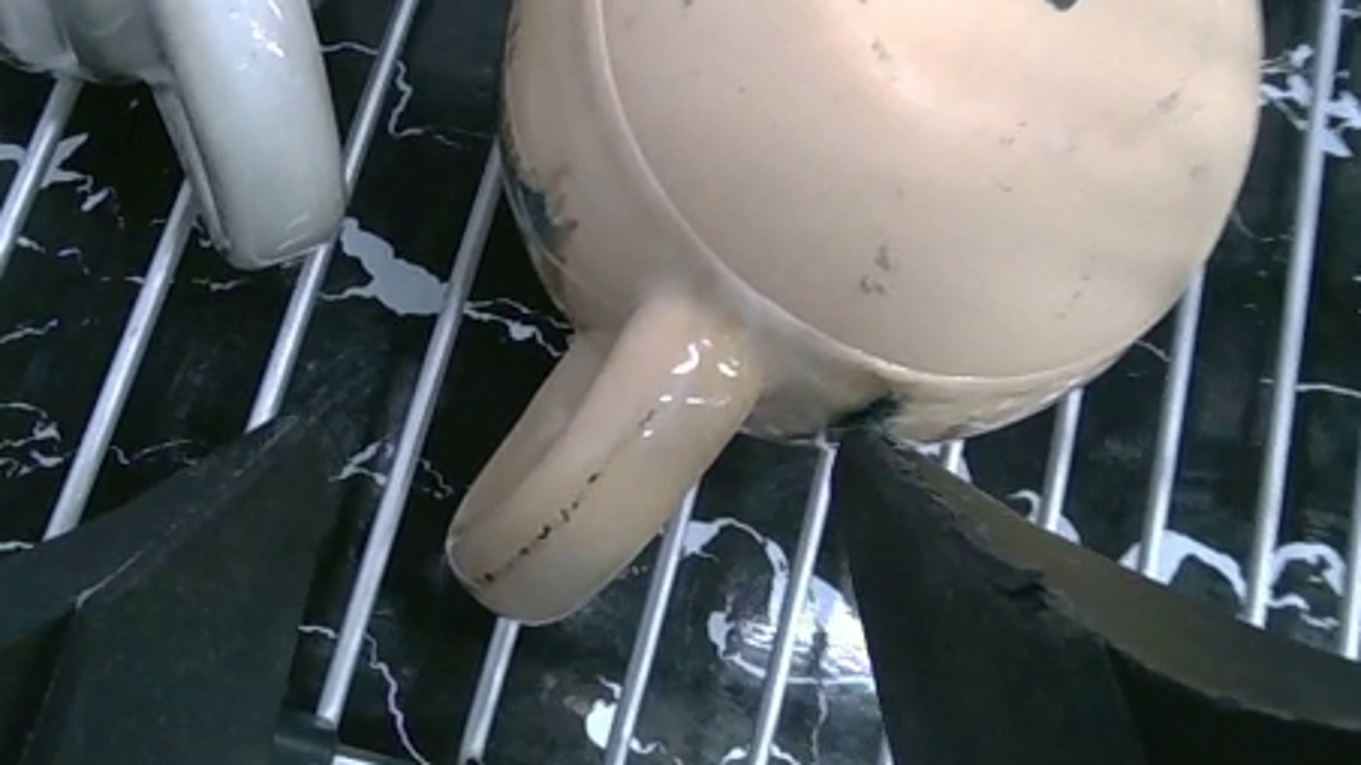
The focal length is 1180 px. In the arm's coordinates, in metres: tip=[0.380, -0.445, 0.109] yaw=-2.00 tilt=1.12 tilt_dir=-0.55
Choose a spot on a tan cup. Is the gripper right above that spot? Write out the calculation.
Tan cup: pixel (883, 37)
Where the gripper would land: (576, 464)
Offset right in the picture ≈ 0.022 m
Offset up in the picture ≈ 0.041 m
Picture right, in the arm's axes = (cos(yaw), sin(yaw)) = (cos(-2.00), sin(-2.00)) = (-0.416, -0.909)
Picture up, in the arm's axes = (-sin(yaw), cos(yaw)) = (0.909, -0.416)
Move = offset right * picture right + offset up * picture up = 0.022 * (-0.416, -0.909) + 0.041 * (0.909, -0.416) = (0.028, -0.037) m
Goal = tip + move = (0.380, -0.445) + (0.028, -0.037) = (0.408, -0.482) m
Distance to move = sqrt(0.028^2 + (-0.037)^2) = 0.046 m
Lined up (within 0.02 m)? 0.046 >= 0.02, so no
